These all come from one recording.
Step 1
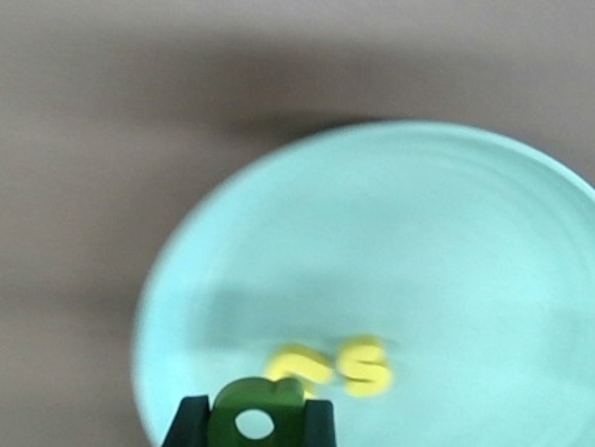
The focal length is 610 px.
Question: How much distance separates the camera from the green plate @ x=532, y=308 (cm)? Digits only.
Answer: 24.6

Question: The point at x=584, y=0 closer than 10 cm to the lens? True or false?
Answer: false

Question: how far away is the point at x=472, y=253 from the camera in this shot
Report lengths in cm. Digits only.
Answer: 23.8

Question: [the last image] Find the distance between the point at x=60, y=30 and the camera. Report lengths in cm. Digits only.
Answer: 21.1

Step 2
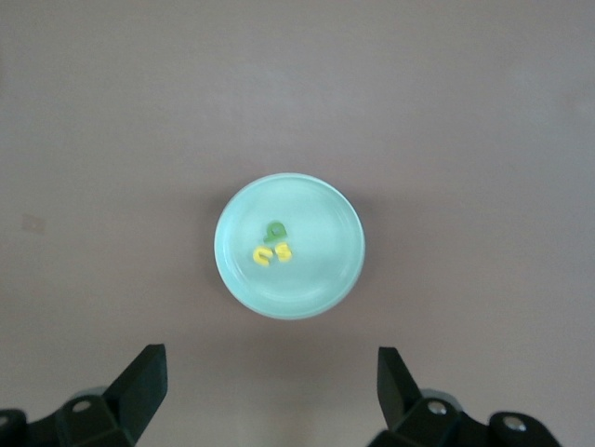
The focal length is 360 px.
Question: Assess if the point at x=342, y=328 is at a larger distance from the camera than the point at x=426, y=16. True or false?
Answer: true

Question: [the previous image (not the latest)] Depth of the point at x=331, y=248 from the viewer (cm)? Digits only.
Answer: 23.7

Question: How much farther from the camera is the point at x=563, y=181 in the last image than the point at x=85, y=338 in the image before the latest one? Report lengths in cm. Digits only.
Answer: 24.6

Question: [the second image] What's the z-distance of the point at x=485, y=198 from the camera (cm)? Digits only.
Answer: 50.2

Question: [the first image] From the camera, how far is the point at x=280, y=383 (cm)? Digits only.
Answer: 15.1

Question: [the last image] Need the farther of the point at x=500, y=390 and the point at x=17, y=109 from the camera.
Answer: point at x=500, y=390

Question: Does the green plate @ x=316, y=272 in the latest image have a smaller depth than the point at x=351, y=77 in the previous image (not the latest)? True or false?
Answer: false

